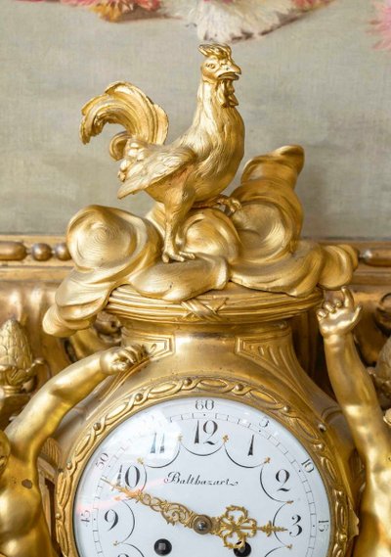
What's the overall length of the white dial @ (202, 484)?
123 millimeters or so.
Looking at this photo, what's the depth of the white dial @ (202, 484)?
That's 815 millimeters.
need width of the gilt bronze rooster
Maybe 83 millimeters.
